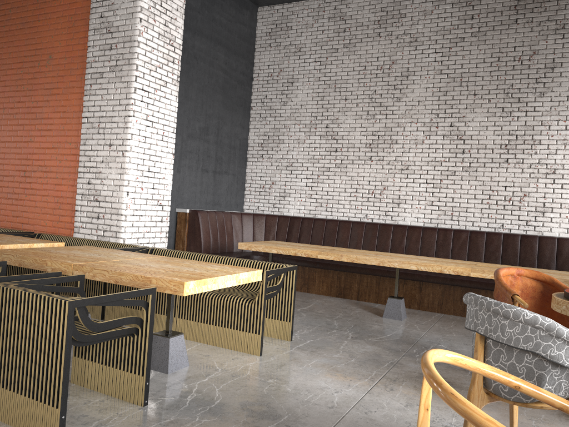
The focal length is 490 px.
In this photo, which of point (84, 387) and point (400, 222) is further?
point (400, 222)

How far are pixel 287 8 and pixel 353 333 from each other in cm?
626

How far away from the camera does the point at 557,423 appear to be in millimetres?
3190

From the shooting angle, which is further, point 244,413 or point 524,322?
point 244,413

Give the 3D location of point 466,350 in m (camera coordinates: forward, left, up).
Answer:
(4.83, -1.78, -1.44)

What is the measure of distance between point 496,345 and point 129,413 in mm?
2066

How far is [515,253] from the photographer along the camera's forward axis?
6.67 meters

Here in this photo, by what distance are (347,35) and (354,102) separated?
3.87ft

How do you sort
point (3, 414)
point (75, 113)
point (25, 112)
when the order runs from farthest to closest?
point (25, 112)
point (75, 113)
point (3, 414)

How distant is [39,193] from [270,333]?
12.6ft

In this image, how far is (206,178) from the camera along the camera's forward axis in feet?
26.6

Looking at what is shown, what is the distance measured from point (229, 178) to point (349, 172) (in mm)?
2119

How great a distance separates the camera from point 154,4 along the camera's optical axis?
6.02 meters

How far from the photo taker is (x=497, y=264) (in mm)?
6030

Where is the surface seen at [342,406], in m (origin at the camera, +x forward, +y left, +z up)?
(3.21, -0.38, -1.32)

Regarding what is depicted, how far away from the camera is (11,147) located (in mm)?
6820

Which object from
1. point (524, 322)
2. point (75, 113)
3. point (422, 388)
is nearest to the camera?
point (422, 388)

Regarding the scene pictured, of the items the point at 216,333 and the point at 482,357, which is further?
the point at 216,333

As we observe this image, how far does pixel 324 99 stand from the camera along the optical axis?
8.58 metres

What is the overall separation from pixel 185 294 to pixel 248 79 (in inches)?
262

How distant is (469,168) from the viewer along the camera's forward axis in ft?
24.5

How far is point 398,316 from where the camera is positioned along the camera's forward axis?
601cm

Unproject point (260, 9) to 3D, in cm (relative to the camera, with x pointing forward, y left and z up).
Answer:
(924, 45, 363)
